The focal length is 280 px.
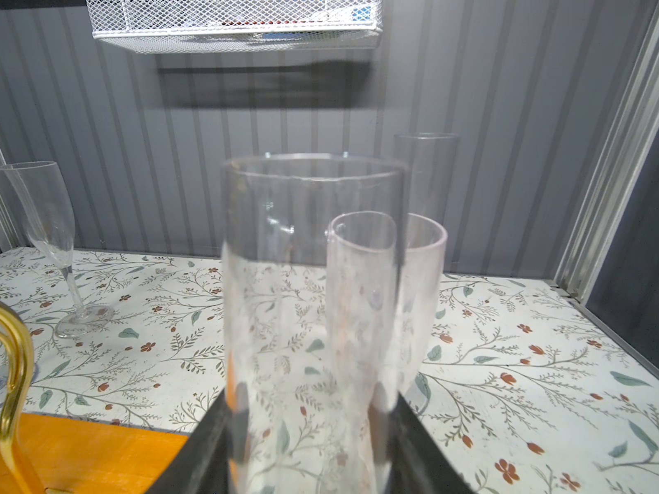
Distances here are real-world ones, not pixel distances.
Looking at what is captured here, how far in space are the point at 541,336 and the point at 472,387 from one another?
0.153 meters

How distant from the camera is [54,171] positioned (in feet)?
1.005

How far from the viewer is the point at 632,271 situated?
17.87 inches

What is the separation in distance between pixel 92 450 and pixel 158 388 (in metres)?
0.079

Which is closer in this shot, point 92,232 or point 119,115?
point 119,115

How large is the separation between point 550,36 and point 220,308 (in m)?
0.621

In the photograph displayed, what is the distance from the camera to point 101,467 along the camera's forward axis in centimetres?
20.6

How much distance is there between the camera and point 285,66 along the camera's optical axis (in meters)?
0.457

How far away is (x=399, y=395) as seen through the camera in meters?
0.095

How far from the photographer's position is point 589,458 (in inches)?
10.19

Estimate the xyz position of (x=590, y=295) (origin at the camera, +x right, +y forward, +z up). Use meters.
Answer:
(0.459, 0.525, -0.079)

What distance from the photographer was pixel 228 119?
1.634 feet

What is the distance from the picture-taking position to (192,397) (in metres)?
0.287

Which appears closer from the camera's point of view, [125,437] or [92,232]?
[125,437]

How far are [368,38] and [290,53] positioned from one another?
0.488 feet

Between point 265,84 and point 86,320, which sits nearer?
point 86,320

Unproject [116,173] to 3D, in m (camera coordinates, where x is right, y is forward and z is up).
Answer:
(-0.456, 0.558, 0.147)
